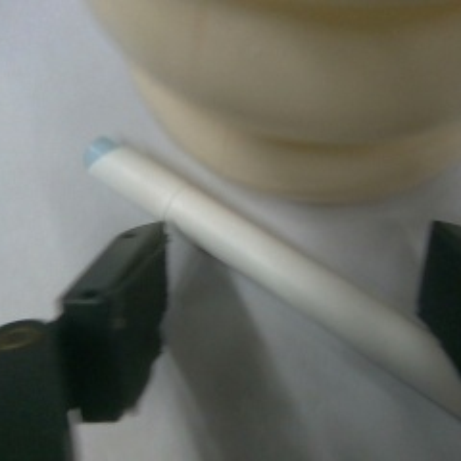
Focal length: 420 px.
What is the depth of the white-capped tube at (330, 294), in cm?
10.1
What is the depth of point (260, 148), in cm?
8.4
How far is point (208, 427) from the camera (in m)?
0.10
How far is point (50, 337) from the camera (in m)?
0.06
